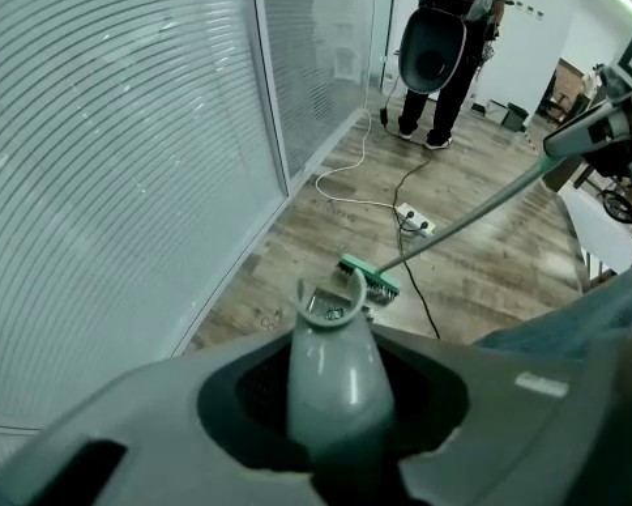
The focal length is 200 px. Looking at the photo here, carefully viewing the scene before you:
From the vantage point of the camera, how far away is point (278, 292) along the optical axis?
2.520 ft

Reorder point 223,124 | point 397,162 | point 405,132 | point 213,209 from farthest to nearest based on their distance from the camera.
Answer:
point 405,132, point 397,162, point 213,209, point 223,124

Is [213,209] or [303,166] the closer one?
[213,209]

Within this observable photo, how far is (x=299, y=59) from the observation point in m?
0.568

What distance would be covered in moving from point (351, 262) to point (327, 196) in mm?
474

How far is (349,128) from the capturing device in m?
1.354

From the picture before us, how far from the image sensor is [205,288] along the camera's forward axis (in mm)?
718

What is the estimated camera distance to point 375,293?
2.423 feet

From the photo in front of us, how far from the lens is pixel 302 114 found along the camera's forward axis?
0.779 meters

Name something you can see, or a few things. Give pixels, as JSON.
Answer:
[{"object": "grey dustpan handle", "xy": [340, 371]}, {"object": "pan", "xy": [325, 307]}, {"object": "backpack", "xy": [453, 17]}]

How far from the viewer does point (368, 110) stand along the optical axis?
5.113 feet

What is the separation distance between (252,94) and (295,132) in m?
0.317

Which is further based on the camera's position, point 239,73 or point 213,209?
point 213,209

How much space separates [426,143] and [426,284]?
1.130 m

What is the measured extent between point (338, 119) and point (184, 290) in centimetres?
130.5

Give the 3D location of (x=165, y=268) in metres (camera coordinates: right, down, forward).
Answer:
(-0.447, 0.055, 0.511)

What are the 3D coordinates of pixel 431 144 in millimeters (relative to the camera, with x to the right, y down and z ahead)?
(861, -792, 1201)

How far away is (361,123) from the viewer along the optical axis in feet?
4.630
